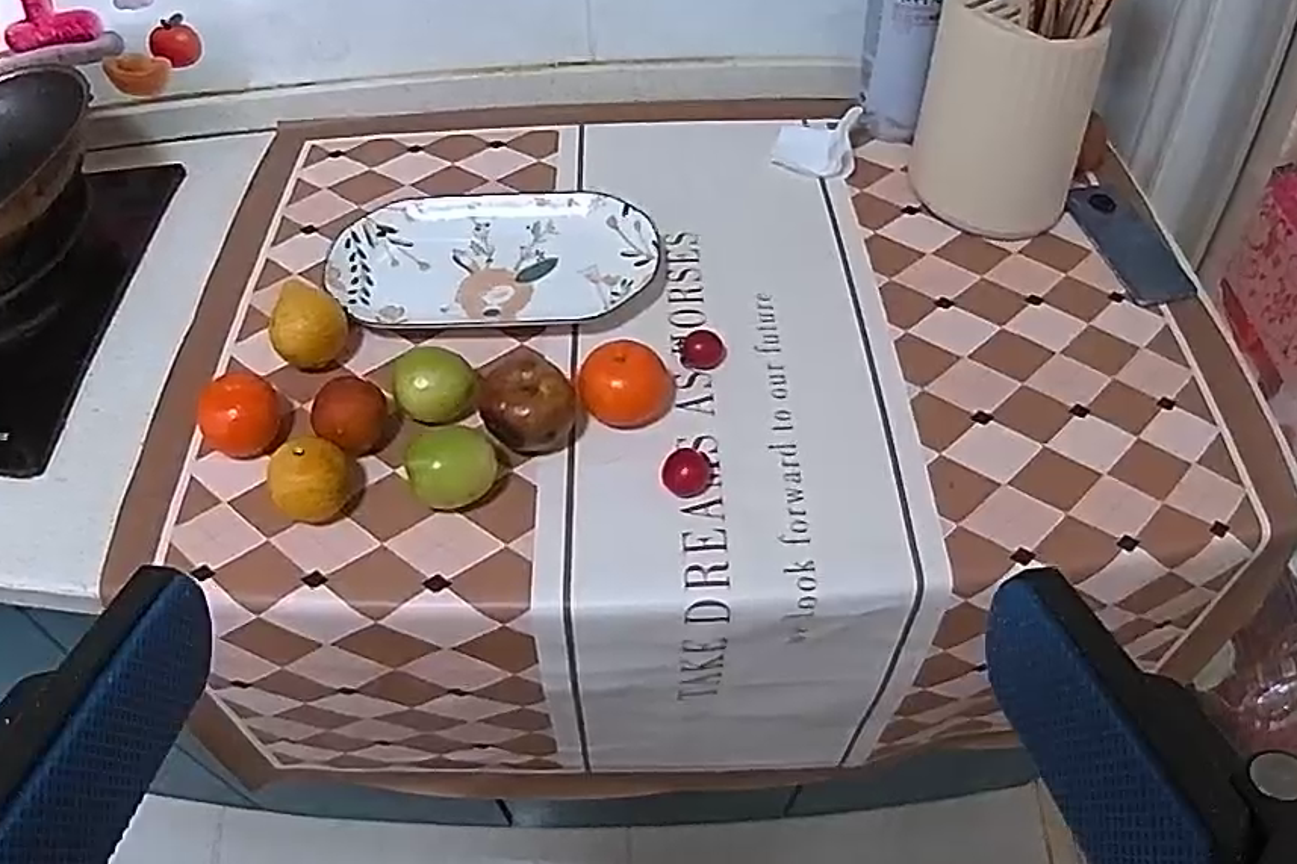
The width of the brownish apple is 63 millimeters.
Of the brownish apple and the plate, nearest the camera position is the brownish apple.
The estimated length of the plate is 280 millimeters.
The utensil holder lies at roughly 705 millimeters from the camera.
